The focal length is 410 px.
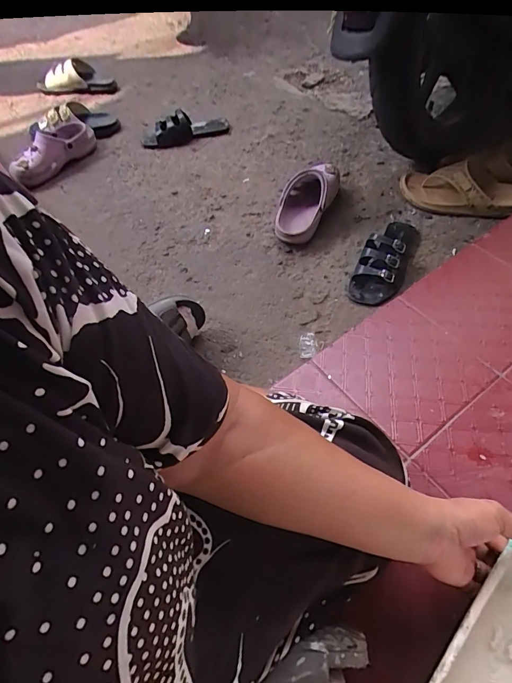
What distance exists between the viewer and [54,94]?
1178mm

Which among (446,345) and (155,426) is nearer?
(155,426)

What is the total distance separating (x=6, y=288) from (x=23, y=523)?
101 mm

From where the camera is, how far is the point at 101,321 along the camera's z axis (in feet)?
0.717

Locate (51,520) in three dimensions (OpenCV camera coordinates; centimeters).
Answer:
(-9.2, 8.0, 18.4)

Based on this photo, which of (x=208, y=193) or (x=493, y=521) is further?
(x=208, y=193)

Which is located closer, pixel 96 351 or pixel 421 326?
pixel 96 351

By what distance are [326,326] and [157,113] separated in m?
0.760

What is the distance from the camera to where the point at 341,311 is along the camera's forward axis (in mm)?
734

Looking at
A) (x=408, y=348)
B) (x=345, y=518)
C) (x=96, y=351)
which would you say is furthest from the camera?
(x=408, y=348)

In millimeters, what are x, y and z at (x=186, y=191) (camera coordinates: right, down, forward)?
(-155, -337, 917)

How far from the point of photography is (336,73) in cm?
108.1

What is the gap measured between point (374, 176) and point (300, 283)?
0.373m

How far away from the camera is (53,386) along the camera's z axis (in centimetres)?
18.4

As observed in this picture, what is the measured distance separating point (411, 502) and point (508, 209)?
28.21 inches

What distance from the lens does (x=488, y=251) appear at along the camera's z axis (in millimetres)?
756

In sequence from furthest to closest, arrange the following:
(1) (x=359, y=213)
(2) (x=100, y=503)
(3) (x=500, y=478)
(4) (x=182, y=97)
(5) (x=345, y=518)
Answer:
(4) (x=182, y=97) > (1) (x=359, y=213) > (3) (x=500, y=478) > (5) (x=345, y=518) > (2) (x=100, y=503)

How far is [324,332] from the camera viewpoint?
70.9 cm

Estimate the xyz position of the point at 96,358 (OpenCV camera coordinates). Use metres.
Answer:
(-0.085, 0.009, 0.217)

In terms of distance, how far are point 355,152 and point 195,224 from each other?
0.409 meters

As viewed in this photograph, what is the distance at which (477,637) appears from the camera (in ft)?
1.292

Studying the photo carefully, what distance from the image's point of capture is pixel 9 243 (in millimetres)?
177

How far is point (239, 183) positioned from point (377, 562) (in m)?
0.781
